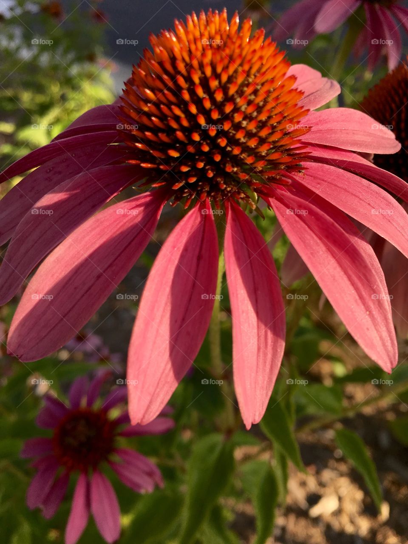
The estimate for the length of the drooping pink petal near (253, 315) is 4cm.
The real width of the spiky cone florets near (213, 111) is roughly 4cm.
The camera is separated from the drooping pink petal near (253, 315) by 10cm.
